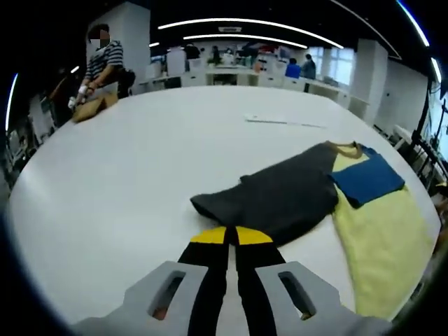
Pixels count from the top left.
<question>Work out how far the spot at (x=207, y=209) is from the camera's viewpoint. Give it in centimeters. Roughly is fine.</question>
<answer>approx. 16 centimeters</answer>
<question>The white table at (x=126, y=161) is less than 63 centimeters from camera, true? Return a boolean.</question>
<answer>true</answer>
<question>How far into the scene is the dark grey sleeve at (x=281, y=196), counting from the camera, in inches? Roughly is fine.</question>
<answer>approx. 8 inches</answer>
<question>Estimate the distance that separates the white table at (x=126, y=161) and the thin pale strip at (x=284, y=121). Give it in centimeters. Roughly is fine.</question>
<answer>approx. 44 centimeters</answer>
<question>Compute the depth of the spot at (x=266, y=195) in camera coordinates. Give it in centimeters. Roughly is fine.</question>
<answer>approx. 20 centimeters</answer>
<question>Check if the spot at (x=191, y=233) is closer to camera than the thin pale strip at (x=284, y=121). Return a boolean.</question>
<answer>true</answer>
